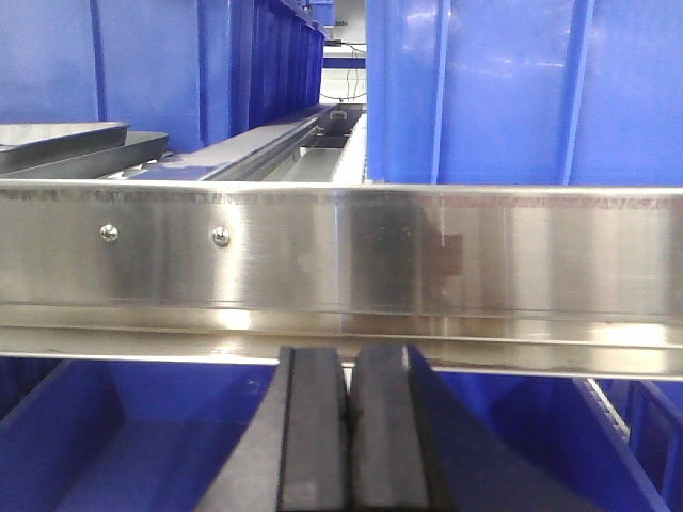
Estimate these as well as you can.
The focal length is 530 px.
- real distance the spot at pixel (638, 494) to the spot at pixel (521, 288): 0.508 meters
- the spot at pixel (674, 300) camera depth: 0.251 meters
- the spot at pixel (601, 176) depth: 0.272 meters
